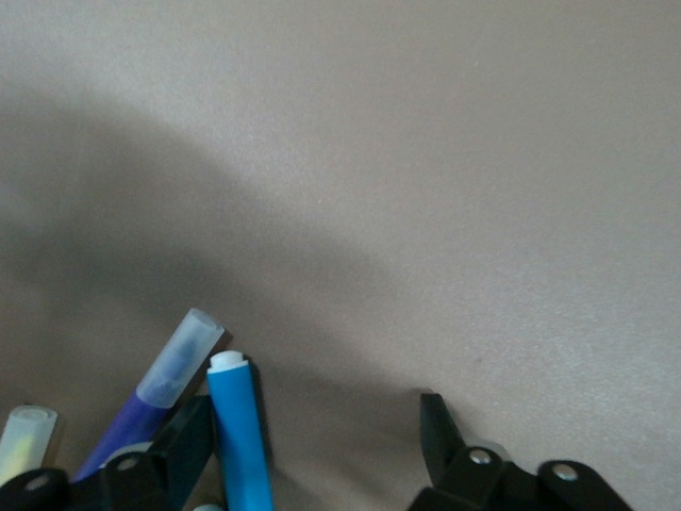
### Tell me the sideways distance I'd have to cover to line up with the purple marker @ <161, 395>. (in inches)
left: 2.1 inches

